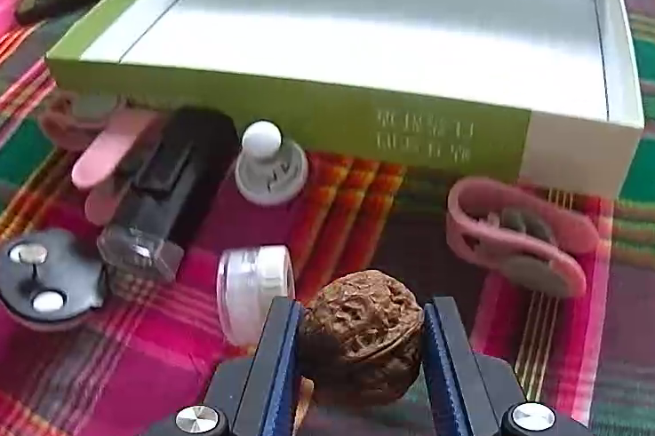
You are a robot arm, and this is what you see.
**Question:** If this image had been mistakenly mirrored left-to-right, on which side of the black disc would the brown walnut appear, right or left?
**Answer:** left

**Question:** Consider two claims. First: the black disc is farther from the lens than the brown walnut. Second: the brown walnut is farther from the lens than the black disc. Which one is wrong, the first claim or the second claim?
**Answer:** the second claim

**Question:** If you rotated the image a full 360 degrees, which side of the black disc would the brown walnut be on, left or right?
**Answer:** right

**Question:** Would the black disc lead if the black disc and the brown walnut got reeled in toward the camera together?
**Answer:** no

